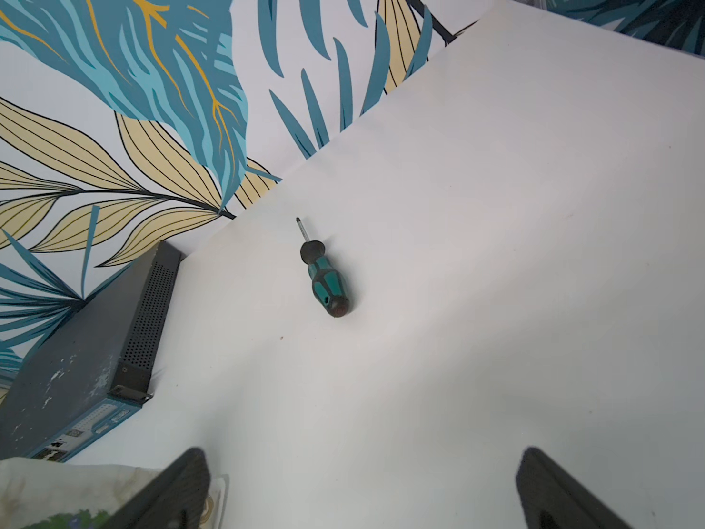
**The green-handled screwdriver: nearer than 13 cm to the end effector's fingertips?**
nope

